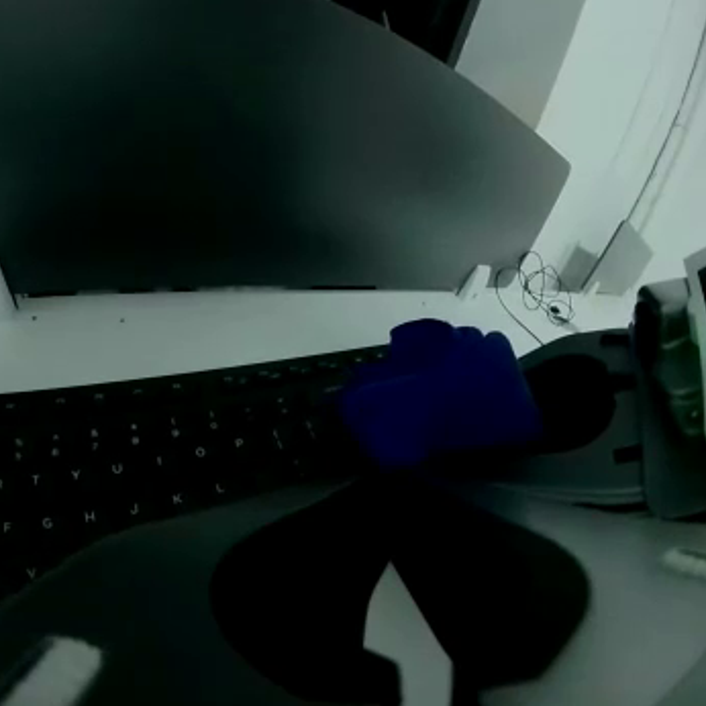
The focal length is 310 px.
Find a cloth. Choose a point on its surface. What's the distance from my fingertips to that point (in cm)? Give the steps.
Where the fingertips would meet: pixel (411, 461), depth ≈ 11.0 cm
Cloth: pixel (437, 388), depth ≈ 12.1 cm
Ahead = object depth − fingertip depth = 12.1 − 11.0 = 1.1 cm
Right of the fingertips ≈ 1.1 cm
Down from the fingertips ≈ -2.6 cm
Straight-line distance = √(ahead² + right² + down²) = √(1.1² + 1.1² + (-2.6)²) = 3.0 cm
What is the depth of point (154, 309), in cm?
21.9
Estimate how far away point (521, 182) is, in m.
0.385
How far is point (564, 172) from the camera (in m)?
0.425
